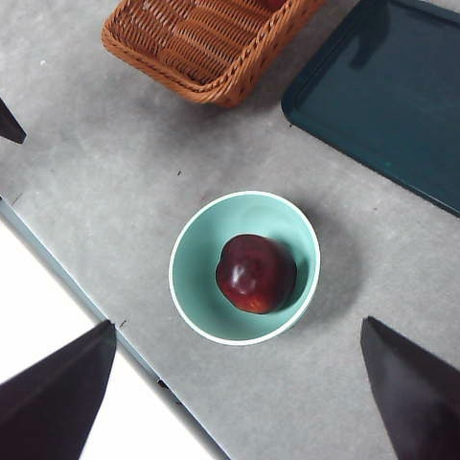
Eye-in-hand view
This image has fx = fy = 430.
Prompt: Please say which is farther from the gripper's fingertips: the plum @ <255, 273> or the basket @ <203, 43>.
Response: the basket

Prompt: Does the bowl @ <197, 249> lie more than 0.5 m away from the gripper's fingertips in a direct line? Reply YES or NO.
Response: NO

